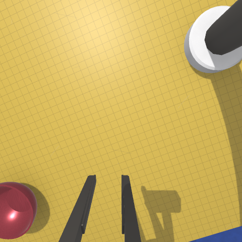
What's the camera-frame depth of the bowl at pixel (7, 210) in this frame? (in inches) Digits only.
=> 9.8
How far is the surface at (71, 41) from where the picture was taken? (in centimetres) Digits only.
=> 21.9
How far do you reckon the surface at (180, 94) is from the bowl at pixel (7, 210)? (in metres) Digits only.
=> 0.382
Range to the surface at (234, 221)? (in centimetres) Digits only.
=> 24.0
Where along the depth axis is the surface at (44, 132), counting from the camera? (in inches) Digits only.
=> 9.3
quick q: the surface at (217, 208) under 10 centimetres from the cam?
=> no
